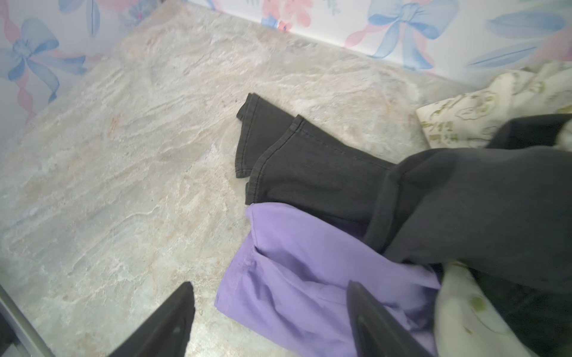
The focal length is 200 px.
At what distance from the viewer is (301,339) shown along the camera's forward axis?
0.250 m

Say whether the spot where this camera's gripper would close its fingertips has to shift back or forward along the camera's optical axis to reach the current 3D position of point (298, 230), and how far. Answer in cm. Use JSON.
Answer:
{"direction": "forward", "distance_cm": 15.2}

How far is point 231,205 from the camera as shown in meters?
0.342

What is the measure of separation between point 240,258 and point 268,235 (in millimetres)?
62

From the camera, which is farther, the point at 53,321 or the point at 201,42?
the point at 201,42

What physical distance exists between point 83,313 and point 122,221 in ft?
0.434

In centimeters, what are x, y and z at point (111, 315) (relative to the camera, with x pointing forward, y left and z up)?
(29.5, 23.5, -19.1)

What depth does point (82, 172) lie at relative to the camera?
0.397 metres

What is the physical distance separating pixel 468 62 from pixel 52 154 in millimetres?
852

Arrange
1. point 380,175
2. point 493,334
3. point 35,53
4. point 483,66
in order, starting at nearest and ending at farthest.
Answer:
point 493,334
point 380,175
point 483,66
point 35,53

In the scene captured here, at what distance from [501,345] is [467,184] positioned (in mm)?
115

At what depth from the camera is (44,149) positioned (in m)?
0.429

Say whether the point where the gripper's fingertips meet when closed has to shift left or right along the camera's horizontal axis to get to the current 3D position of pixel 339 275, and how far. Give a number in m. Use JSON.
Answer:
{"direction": "right", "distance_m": 0.075}

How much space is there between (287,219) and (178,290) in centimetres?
18.2

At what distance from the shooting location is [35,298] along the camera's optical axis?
12.38 inches

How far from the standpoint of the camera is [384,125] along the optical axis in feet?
1.216

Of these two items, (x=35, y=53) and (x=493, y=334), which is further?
(x=35, y=53)

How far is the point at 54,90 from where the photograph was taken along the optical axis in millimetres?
521

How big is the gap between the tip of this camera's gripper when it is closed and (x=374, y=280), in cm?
15.3

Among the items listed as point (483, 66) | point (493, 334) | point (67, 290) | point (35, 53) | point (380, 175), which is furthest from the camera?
point (35, 53)

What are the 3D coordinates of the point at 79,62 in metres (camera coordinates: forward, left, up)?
(0.542, 0.518, 0.294)

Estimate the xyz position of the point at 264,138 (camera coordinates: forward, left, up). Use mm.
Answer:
(367, 12, 69)

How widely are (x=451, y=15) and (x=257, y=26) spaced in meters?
0.398

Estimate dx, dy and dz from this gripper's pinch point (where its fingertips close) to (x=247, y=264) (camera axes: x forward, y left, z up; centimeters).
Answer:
(20.2, 3.5, -6.9)

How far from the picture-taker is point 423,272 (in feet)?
0.619

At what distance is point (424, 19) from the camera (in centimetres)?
36.7

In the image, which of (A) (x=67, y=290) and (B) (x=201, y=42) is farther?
(B) (x=201, y=42)
